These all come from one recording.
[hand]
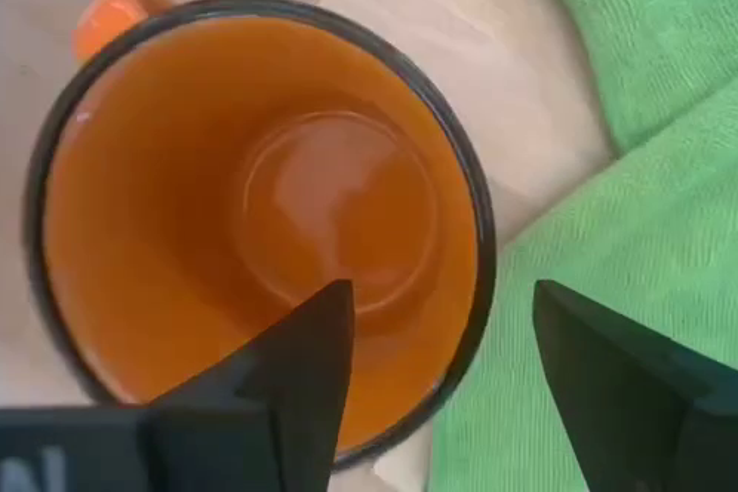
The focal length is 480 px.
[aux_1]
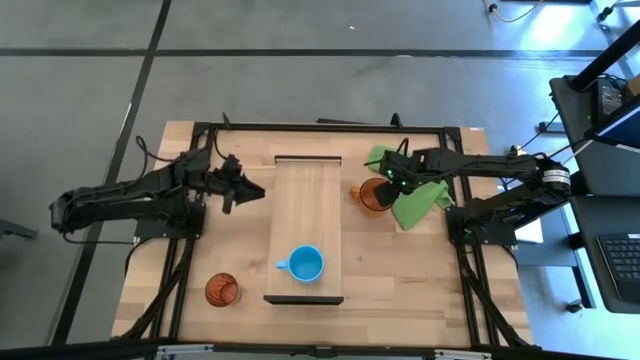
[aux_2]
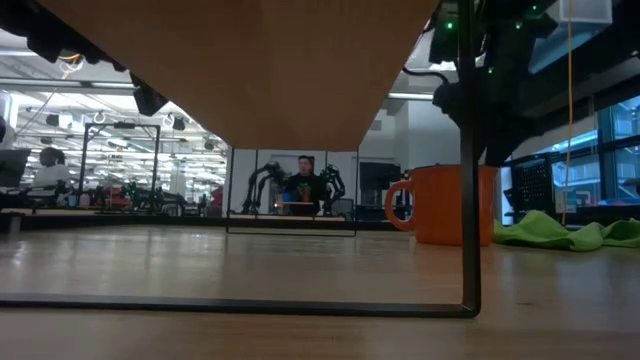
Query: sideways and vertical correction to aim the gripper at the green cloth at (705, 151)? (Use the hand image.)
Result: right: 10.2 cm, up: 1.9 cm
